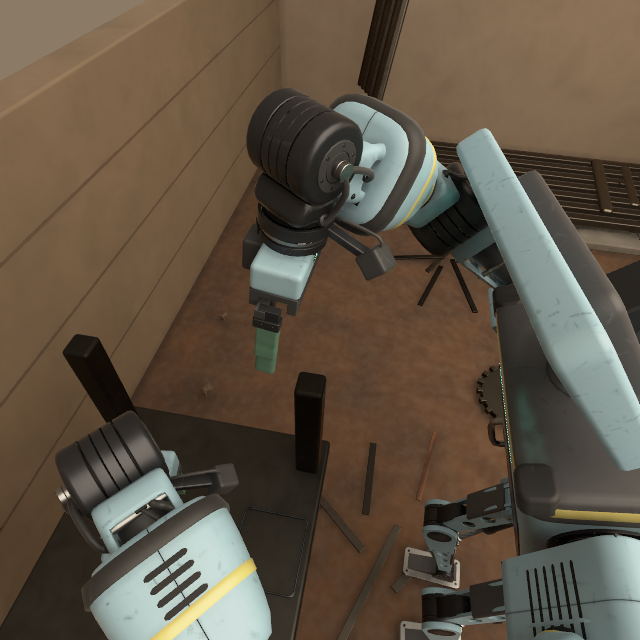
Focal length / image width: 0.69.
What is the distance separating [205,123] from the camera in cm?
235.6

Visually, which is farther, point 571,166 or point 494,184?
point 571,166

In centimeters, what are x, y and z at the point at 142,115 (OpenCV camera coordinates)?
(-69.9, -80.6, 176.0)

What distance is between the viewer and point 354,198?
401mm

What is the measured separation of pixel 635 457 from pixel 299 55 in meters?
3.88

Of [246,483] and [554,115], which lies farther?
[554,115]

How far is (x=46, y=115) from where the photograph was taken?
127.7cm

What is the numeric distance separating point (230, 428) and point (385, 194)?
769mm

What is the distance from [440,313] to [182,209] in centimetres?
146.0

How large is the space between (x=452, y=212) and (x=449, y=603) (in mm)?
965

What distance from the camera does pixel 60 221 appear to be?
1.40m

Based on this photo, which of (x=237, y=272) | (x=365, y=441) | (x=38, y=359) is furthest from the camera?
(x=237, y=272)

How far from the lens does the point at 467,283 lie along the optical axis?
2.62 meters

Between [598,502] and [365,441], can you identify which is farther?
[365,441]

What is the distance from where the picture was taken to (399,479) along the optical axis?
1805 mm

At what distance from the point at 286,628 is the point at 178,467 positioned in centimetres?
46.3

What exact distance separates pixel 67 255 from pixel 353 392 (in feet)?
4.21

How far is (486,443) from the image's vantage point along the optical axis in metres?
1.93

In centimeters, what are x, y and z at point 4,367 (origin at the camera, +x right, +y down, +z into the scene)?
(-89.5, 13.5, 126.6)

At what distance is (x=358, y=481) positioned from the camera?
1.79 meters

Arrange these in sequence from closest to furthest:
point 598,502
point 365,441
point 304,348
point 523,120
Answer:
1. point 598,502
2. point 365,441
3. point 304,348
4. point 523,120

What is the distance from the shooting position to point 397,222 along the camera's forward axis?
448mm

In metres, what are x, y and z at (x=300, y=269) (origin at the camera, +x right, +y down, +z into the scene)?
(-0.017, -0.044, 0.389)
